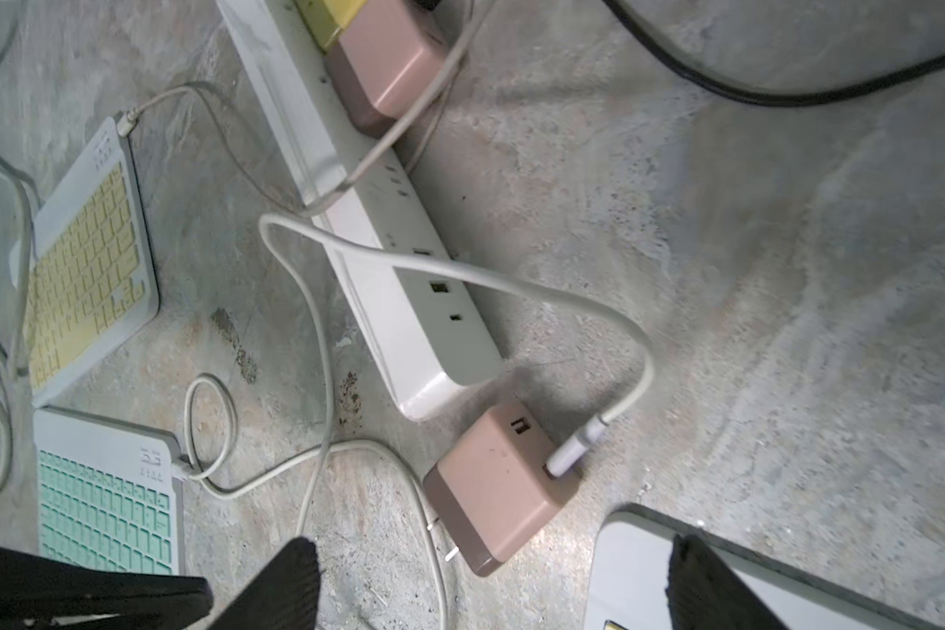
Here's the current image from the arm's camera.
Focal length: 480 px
Tell me which way, left or right, the TCP should go for the mint-green wireless keyboard near (105, 510).
left
Please state the horizontal and vertical adjustment that aligns the gripper's axis with the white power strip near (387, 312). [millimeters] Number only. Positive means right and down.
[-36, -5]
Is the fingertip distance to the pink cube-shaped charger plug near (495, 488) shorter than 50 millimeters? Yes or no?
No.
How far past the fingertips, in the pointing direction, is the mint-green wireless keyboard near (105, 510)? [millimeters] Number only.
204
